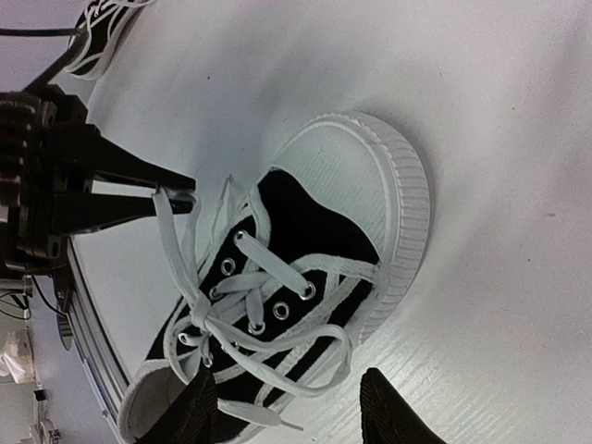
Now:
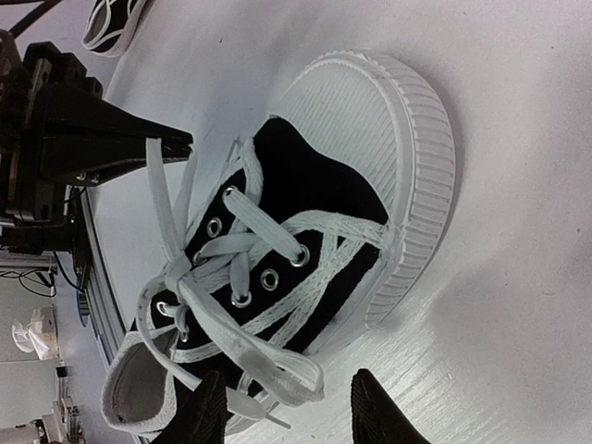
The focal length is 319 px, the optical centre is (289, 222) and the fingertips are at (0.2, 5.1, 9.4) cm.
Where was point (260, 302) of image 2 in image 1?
[273, 329]
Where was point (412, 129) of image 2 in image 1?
[398, 188]
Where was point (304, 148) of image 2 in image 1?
[306, 199]
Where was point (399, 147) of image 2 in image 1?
[387, 203]
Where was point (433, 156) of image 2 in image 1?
[414, 209]
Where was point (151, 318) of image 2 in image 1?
[175, 349]
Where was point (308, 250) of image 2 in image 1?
[314, 286]
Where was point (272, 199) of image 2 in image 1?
[278, 240]
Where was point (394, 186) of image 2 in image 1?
[384, 234]
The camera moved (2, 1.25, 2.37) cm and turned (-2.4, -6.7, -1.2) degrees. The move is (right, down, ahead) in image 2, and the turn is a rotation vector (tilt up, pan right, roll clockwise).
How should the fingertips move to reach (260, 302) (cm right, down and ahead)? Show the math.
Same point in image 1: (273, 329)
Lens distortion: small
Without the rotation = (273, 329) rotated by (2.4, 6.7, 1.2) degrees = (308, 314)
Shift in x = 308 - 260 = 48 px
Pixels from centre = 308 - 289 = 19 px
Depth = (focal length * move right - pixels from centre * move ahead) / shift = (319 * 2 - 19 * 2.37) / 48 = (638 - 45.03) / 48 = 592.97 / 48 = 12.4 cm
Right of the camera = (x - centre x) * depth / focal length = (260 - 289) * 12.4 / 319 = -1.1 cm
Down from the camera = (y - centre y) * depth / focal length = (302 - 222) * 12.4 / 319 = 3.1 cm
From the fingertips = (right, down, depth) - fingertips = (-1.1, 3.1, 12.4) - (0.2, 5.1, 9.4) = (-1.3, -2.0, 3.0) cm
Would closing now pinch that exact spot? no
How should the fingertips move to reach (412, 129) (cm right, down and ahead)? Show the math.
Same point in image 1: (398, 188)
Lens distortion: too large to triangulate
Estimated depth ~ 9.8 cm
Right of the camera ~ 4.1 cm
Down from the camera ~ -3.1 cm
From the fingertips = (right, down, depth) - fingertips = (4.1, -3.1, 9.8) - (0.2, 5.1, 9.4) = (3.9, -8.2, 0.4) cm
Would closing now pinch that exact spot? no
